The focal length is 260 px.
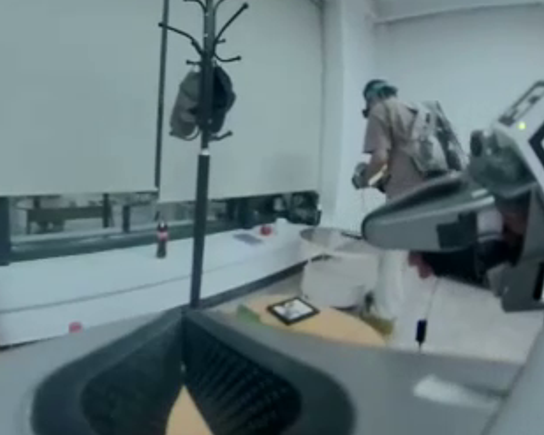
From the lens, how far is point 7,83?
0.619m

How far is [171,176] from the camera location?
138.9cm

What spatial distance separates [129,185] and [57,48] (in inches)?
30.42

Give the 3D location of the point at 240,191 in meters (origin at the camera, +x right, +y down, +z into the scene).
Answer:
(-0.213, -0.182, 1.852)

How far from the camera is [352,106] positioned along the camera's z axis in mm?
2490

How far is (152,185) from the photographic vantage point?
4.310 ft

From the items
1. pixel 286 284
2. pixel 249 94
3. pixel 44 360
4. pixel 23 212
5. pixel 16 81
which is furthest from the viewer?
pixel 286 284

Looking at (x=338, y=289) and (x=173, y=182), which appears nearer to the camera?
(x=173, y=182)

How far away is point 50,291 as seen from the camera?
849 mm

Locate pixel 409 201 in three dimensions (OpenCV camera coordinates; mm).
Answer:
(119, -11, 237)

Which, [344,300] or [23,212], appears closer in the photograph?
[23,212]

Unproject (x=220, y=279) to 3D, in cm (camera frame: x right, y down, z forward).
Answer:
(-29.1, 37.7, 159.8)

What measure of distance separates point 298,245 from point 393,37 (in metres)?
2.533

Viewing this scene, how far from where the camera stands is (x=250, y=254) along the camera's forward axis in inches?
68.94

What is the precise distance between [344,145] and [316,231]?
93.4 cm

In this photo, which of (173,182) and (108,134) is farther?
(173,182)

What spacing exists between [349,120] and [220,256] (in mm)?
1765

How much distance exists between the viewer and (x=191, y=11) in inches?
47.77

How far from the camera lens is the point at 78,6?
0.742 m

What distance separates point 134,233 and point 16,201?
73.3 cm

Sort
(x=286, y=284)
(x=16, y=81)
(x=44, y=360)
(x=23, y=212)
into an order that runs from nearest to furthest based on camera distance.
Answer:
(x=44, y=360)
(x=16, y=81)
(x=23, y=212)
(x=286, y=284)

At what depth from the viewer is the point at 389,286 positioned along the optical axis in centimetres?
157.8

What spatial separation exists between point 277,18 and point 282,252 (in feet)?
5.892
